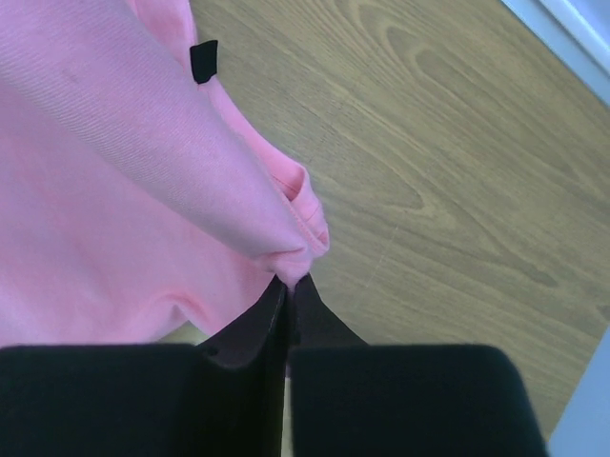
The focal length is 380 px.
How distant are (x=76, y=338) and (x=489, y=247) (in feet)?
0.822

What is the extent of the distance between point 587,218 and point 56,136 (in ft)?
1.125

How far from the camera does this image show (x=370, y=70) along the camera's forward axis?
0.215 meters

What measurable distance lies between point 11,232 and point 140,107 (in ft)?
0.301

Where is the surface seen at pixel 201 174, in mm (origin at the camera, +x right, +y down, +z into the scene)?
(-37, -20, 132)

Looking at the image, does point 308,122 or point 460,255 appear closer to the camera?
point 308,122

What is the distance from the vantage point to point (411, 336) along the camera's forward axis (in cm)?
24.9

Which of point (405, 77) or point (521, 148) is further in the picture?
point (521, 148)

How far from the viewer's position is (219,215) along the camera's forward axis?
0.455 ft

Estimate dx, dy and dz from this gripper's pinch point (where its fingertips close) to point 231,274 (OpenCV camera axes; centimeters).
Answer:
(-3.1, 0.1, 3.0)

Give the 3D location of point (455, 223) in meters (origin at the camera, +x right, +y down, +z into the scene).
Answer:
(0.097, -0.005, 0.247)

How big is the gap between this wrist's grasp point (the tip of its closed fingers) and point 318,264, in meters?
0.074

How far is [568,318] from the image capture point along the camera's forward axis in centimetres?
29.0

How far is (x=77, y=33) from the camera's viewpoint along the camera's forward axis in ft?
0.356

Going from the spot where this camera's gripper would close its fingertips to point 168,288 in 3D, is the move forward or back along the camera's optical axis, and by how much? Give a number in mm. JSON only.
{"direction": "forward", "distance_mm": 31}

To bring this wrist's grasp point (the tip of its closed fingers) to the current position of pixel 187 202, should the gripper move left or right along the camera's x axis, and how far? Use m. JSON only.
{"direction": "left", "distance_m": 0.038}

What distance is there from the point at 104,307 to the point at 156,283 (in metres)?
0.026

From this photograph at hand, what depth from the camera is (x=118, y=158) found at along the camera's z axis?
5.09 inches

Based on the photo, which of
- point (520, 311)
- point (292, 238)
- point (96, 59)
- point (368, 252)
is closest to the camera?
point (96, 59)

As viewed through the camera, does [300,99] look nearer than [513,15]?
Yes

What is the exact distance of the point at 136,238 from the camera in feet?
0.572

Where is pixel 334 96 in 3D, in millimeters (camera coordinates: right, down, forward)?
(15, -76, 211)

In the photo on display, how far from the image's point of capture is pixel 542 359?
0.289 m

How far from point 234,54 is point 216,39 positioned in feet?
0.037

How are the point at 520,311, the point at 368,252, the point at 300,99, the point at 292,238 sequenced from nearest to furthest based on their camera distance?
1. the point at 292,238
2. the point at 300,99
3. the point at 368,252
4. the point at 520,311

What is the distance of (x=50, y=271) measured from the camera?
16.6cm

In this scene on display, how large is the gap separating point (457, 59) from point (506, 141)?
2.54 inches
